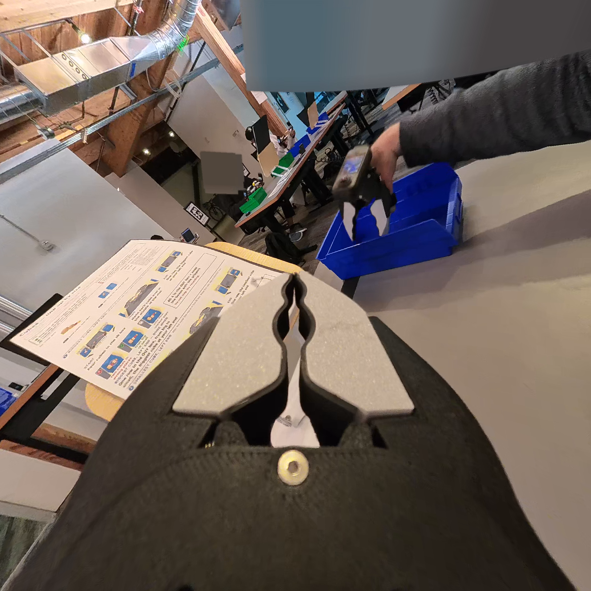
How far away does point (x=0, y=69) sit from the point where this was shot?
~105.6 in.

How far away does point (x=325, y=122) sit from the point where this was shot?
~129.2 in.

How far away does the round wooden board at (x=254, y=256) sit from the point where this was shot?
~19.1 in.

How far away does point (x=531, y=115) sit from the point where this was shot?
~12.9 in.

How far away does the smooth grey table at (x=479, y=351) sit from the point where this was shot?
~13.6 in.

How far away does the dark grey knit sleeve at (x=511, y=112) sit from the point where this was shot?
~13.3 in.

